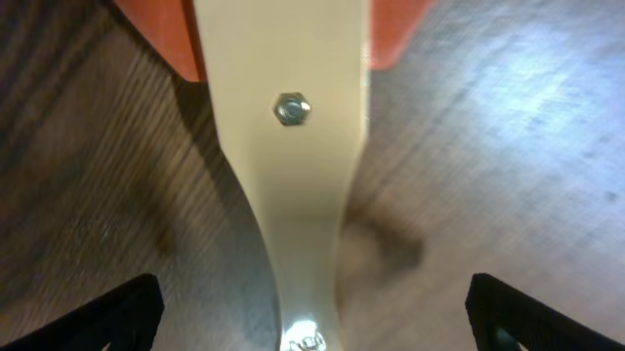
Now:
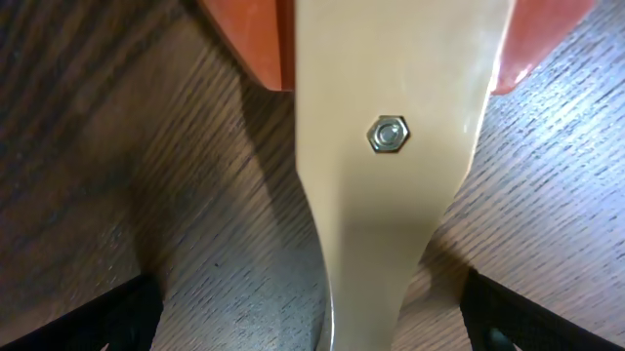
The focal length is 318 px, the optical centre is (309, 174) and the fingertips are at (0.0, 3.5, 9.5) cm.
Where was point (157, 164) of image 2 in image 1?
[109, 159]
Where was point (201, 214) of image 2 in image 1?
[155, 201]
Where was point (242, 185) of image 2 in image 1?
[187, 172]
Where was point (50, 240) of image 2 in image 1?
[17, 240]
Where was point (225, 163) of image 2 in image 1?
[169, 153]
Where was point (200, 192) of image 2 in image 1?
[151, 182]
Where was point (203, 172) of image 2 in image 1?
[151, 163]
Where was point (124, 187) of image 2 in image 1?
[81, 183]
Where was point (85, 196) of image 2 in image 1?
[45, 195]
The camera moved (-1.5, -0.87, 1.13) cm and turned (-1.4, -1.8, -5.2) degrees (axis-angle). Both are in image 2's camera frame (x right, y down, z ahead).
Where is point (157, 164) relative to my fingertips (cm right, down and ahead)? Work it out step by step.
Same point in image 1: (109, 159)
Lens distortion: small
With the camera's turn undone = (109, 159) rotated by (1.4, 1.8, 5.2) degrees = (125, 134)
Disparity in x = 125 - 157 = -32 px
Pixels from centre = 125 - 309 = -184 px
Depth = (focal length * move right - pixels from centre * move ahead) / disparity = (318 * (-1.5) - (-184) * 1.13) / (-32) = (-477 - (-207.92)) / (-32) = -269.08 / (-32) = 8.4 cm
Right of the camera = (x - centre x) * depth / focal length = (157 - 309) * 8.4 / 318 = -4.0 cm
Down from the camera = (y - centre y) * depth / focal length = (164 - 174) * 8.4 / 318 = -0.3 cm
Offset = (right, down, depth) - fingertips = (-4.0, -0.3, 8.4) - (0.0, 3.5, 9.5) = (-4.0, -3.8, -1.1) cm
Would closing now pinch that exact spot? no
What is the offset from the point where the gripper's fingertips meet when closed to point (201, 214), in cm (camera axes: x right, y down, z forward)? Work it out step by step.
Same point in image 1: (155, 201)
Lens distortion: small
With the camera's turn undone = (155, 201) rotated by (1.4, 1.8, 5.2) degrees = (166, 179)
Disparity in x = 166 - 201 = -35 px
Pixels from centre = 166 - 309 = -143 px
Depth = (focal length * move right - pixels from centre * move ahead) / disparity = (318 * (-1.5) - (-143) * 1.13) / (-35) = (-477 - (-161.59)) / (-35) = -315.41 / (-35) = 9.0 cm
Right of the camera = (x - centre x) * depth / focal length = (201 - 309) * 9.0 / 318 = -3.1 cm
Down from the camera = (y - centre y) * depth / focal length = (214 - 174) * 9.0 / 318 = 1.1 cm
Offset = (right, down, depth) - fingertips = (-3.1, 1.1, 9.0) - (0.0, 3.5, 9.5) = (-3.1, -2.4, -0.5) cm
Would closing now pinch that exact spot? no
